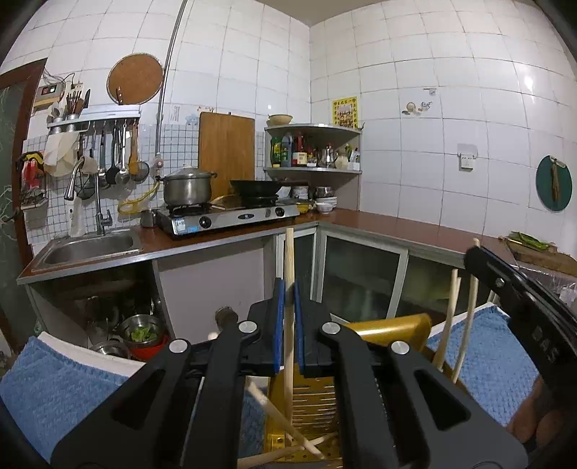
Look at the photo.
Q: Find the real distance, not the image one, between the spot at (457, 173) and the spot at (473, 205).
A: About 23.4 cm.
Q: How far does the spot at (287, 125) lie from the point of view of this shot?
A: Depth: 148.1 cm.
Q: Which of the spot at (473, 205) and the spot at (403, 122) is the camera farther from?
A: I think the spot at (403, 122).
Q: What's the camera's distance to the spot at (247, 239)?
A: Close to 96.5 cm.
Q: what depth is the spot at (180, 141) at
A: Close to 117.8 cm.
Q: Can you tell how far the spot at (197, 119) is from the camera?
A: Maybe 121.9 cm.
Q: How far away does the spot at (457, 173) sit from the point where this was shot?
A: The camera is 109.9 cm from the spot at (457, 173).
